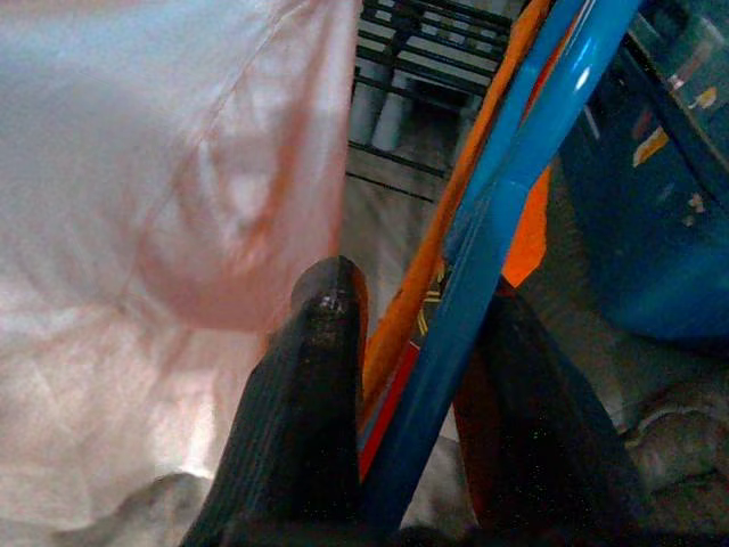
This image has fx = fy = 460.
Give me the range from the camera to point 194,60. Give it in centimetres.
19.9
How far away from the viewer does point 242,125 sit, in centimetres?
23.1
Please estimate how far point 194,60 lies from point 237,170. Give it in centimetres.
6.0
